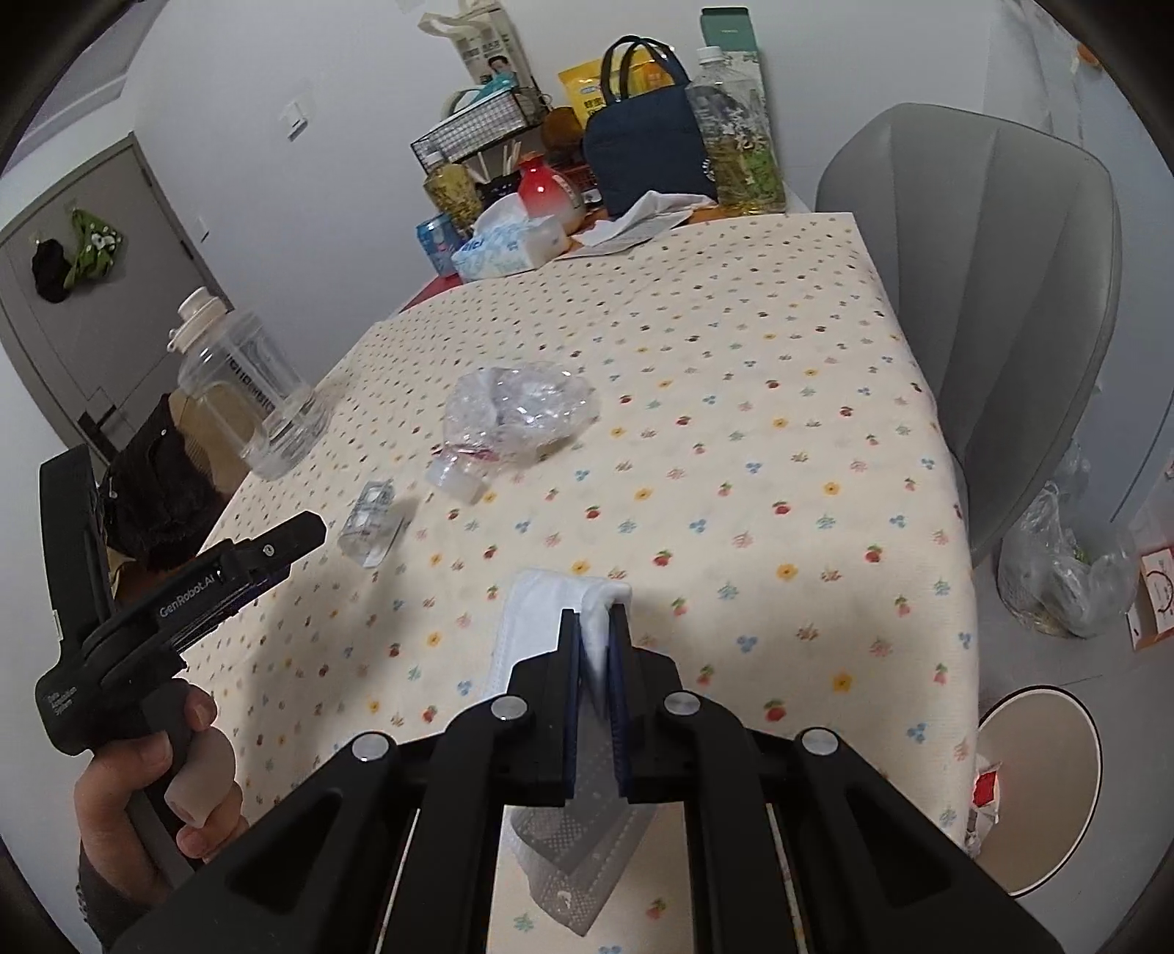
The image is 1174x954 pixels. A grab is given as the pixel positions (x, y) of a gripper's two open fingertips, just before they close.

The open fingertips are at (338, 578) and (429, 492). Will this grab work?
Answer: Yes

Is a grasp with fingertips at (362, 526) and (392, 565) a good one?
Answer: Yes

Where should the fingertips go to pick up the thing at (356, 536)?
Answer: [[338, 560], [426, 508]]

